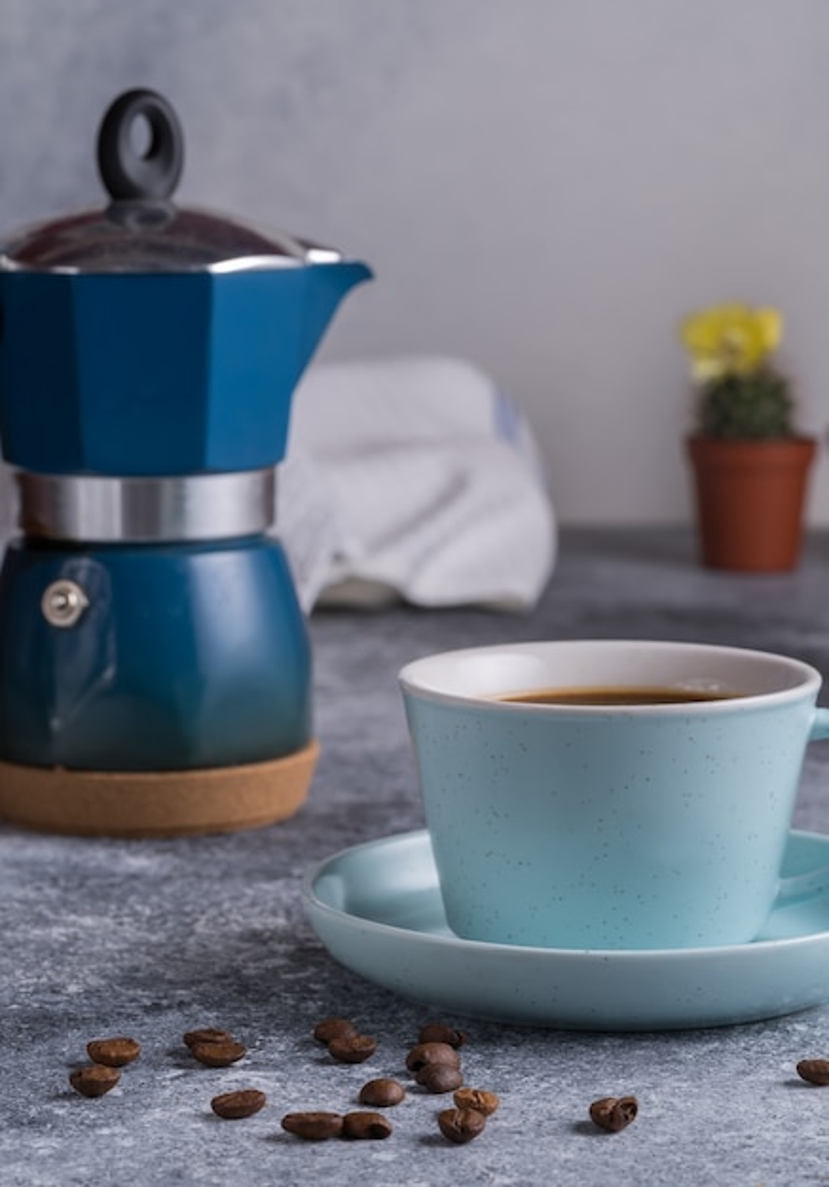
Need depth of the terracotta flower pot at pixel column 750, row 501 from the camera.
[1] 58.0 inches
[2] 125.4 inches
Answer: 1
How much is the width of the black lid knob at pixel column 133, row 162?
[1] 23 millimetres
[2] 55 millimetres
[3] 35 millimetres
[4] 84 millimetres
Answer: 1
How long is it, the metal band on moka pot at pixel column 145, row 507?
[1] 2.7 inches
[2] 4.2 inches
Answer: 1
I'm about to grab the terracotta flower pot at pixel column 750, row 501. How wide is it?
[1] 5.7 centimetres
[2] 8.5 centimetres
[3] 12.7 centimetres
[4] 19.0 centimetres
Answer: 1
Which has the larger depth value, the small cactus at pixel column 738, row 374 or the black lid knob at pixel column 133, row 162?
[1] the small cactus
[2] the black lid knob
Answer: 1
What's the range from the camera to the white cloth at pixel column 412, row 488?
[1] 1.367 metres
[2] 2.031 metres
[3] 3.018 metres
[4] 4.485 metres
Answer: 1
